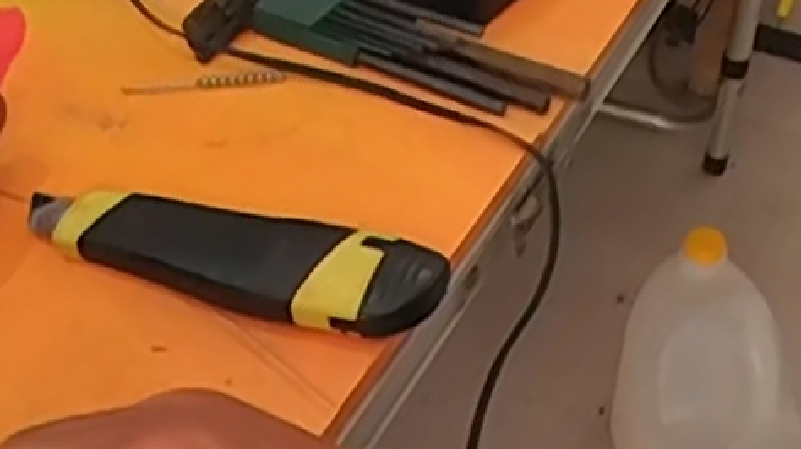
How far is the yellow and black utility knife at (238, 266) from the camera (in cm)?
37.9
